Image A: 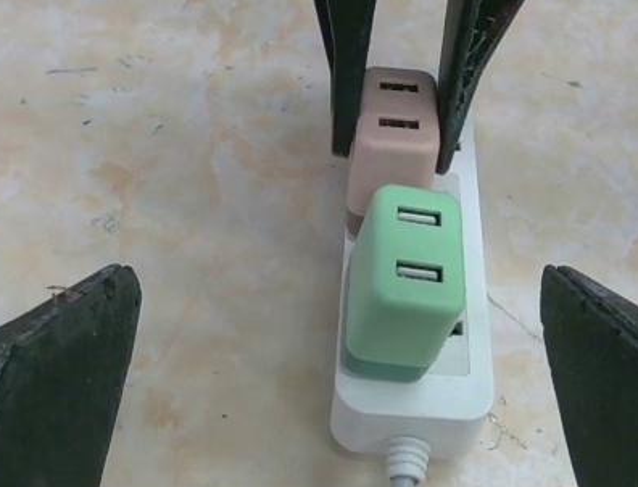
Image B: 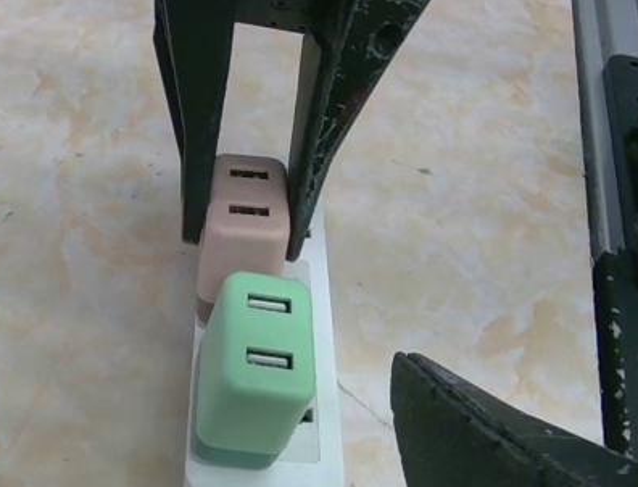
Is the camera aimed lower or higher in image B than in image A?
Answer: higher
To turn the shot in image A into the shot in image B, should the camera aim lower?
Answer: no
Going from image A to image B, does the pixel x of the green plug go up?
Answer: no
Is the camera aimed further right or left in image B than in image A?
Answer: right
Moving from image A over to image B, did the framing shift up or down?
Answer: up
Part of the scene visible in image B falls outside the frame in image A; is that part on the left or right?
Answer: right
